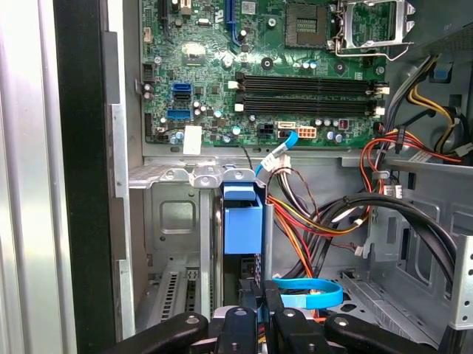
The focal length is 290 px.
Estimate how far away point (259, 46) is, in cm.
28.4
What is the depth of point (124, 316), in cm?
15.0
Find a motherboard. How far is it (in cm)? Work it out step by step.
Position in the image: (247, 70)
Edge pixels: (142, 73), (383, 73)
Apparent span = 383 − 142 = 241 px
True span ≈ 24.1 cm
Depth = focal length × true span / apparent span = 290 × 24.1 / 241 = 29.0 cm
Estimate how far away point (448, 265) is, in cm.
20.5
